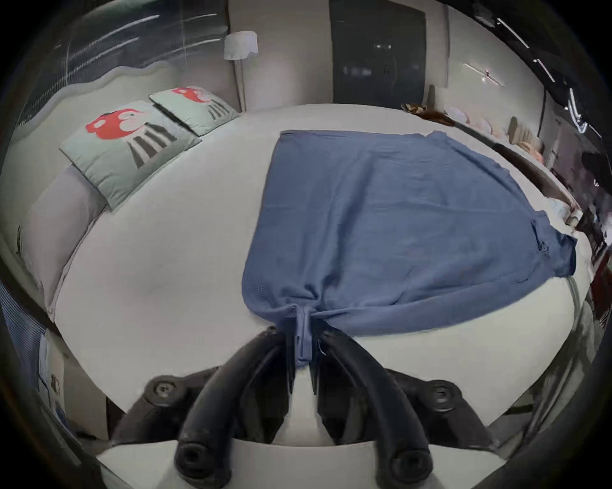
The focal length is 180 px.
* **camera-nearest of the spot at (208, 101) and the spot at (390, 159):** spot at (390, 159)
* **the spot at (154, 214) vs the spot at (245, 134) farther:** spot at (245, 134)
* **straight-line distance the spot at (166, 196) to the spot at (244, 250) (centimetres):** 24.4
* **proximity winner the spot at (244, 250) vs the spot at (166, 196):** spot at (244, 250)
